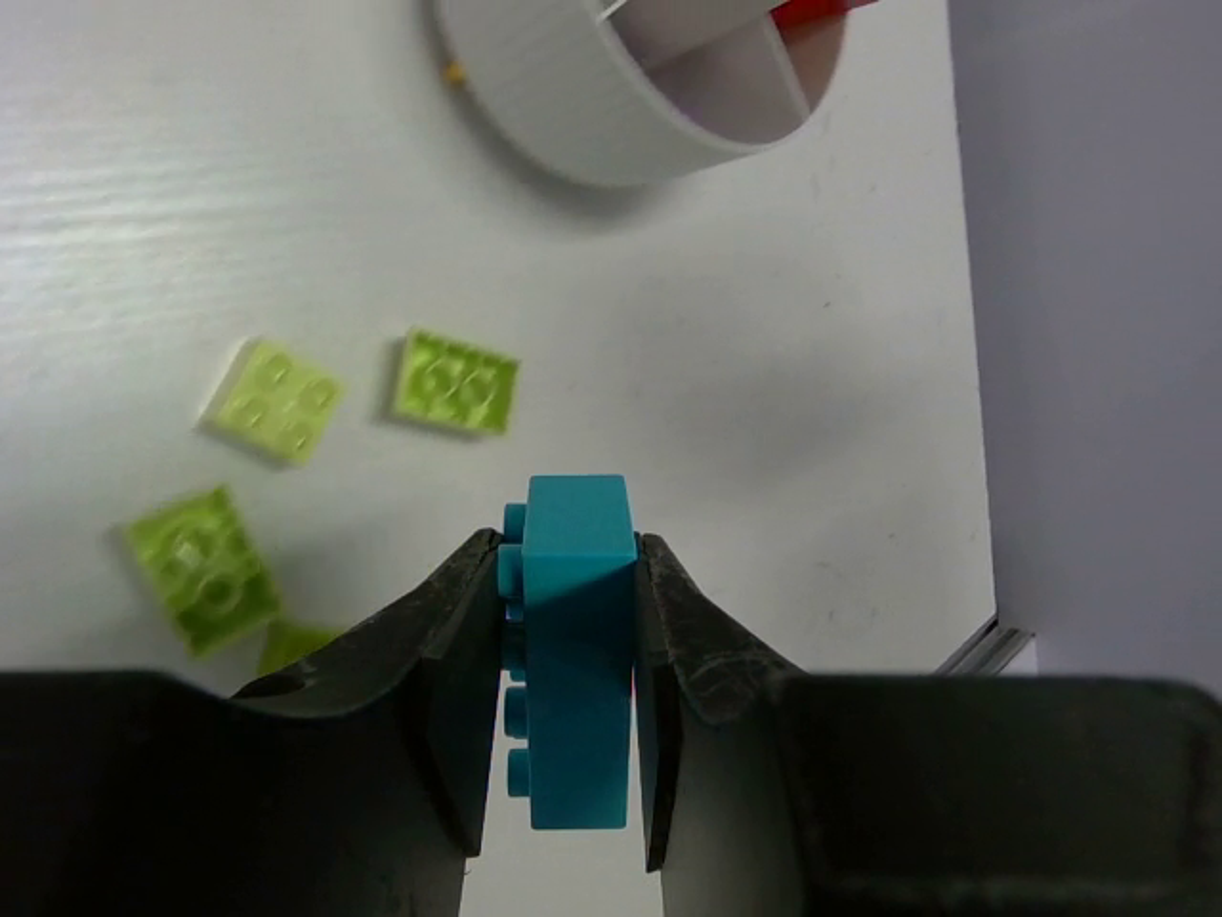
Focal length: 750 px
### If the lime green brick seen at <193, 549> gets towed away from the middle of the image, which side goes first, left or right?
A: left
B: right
A: left

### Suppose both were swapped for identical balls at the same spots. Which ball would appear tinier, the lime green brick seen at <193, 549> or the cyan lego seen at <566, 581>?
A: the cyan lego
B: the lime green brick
B: the lime green brick

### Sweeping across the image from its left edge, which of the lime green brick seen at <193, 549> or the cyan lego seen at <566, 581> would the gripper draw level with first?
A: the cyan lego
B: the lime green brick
B: the lime green brick

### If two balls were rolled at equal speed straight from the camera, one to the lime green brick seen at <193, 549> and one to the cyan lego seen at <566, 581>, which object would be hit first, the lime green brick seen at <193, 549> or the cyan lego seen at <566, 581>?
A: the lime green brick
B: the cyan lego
B: the cyan lego

